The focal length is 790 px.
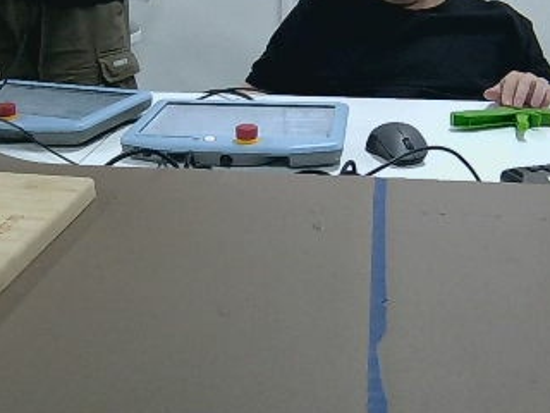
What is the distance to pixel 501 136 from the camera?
1.160 m

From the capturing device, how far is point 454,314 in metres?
0.481

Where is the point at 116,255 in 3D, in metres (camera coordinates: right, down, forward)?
(-0.110, 0.034, 0.553)

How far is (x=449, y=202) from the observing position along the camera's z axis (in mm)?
647

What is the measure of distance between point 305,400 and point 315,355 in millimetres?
40

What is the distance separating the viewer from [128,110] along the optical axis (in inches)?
47.02

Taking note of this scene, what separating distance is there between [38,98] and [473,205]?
2.661 feet

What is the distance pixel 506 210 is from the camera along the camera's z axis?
2.074 feet

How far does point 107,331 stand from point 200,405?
92 mm

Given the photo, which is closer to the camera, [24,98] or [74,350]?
[74,350]

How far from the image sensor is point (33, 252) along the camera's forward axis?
539 mm

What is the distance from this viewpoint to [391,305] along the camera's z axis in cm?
49.2

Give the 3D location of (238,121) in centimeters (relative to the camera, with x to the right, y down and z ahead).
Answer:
(-5.3, -12.2, 112.8)

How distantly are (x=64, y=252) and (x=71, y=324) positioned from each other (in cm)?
10.2

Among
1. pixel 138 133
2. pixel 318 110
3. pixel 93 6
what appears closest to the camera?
pixel 138 133

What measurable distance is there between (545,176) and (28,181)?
0.595 m

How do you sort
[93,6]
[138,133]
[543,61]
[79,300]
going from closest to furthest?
[79,300] → [138,133] → [543,61] → [93,6]

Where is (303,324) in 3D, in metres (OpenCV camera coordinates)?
(0.017, 0.069, 0.469)

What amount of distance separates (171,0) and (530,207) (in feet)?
6.926

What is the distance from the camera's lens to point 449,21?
1.505 meters

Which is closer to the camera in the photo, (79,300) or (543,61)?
(79,300)

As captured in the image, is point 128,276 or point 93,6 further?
point 93,6

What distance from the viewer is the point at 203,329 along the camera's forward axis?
0.465m
